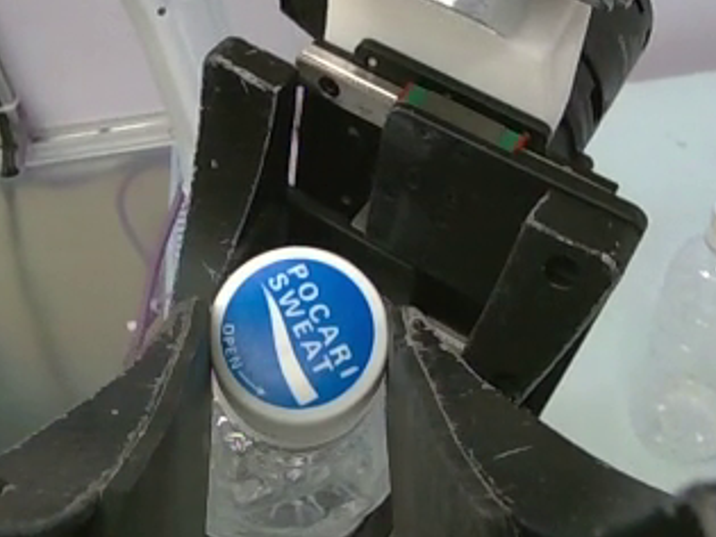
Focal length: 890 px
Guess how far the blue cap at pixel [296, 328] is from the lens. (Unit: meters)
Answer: Approximately 0.138m.
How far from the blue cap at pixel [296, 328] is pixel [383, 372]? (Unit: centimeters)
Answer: I'd say 1.5cm.
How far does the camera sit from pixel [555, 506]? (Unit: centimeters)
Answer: Close to 7.0cm.
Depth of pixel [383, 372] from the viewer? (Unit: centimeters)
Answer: That's 13.9cm.
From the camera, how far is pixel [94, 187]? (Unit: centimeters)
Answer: Pixel [94, 187] sits about 87.6cm away.
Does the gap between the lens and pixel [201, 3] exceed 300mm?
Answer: Yes
